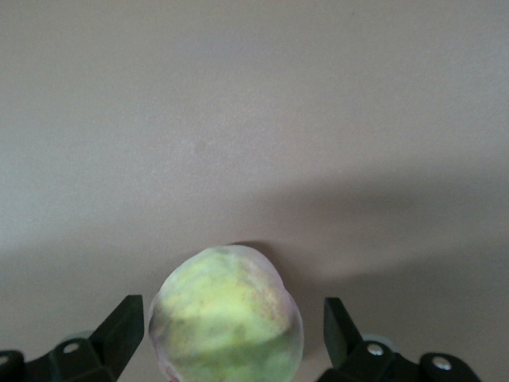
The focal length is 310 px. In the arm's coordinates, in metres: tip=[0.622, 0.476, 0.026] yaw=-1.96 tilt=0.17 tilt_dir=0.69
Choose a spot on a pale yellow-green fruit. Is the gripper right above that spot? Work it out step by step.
Pale yellow-green fruit: pixel (227, 319)
Going straight down, the gripper lands at: (236, 304)
Error right in the picture ≈ 0.004 m
Error up in the picture ≈ 0.007 m (measured in the arm's xy plane; from this camera angle, the point appears below the landing spot)
Picture right, in the arm's axes = (cos(yaw), sin(yaw)) = (cos(-1.96), sin(-1.96)) = (-0.379, -0.925)
Picture up, in the arm's axes = (-sin(yaw), cos(yaw)) = (0.925, -0.379)
Move = error right * picture right + error up * picture up = 0.004 * (-0.379, -0.925) + 0.007 * (0.925, -0.379) = (0.005, -0.006) m
Goal = tip + move = (0.622, 0.476) + (0.005, -0.006) = (0.627, 0.470) m
Length of the move = sqrt(0.005^2 + (-0.006)^2) = 0.008 m
Lined up (within 0.02 m)? 0.008 < 0.02, so yes
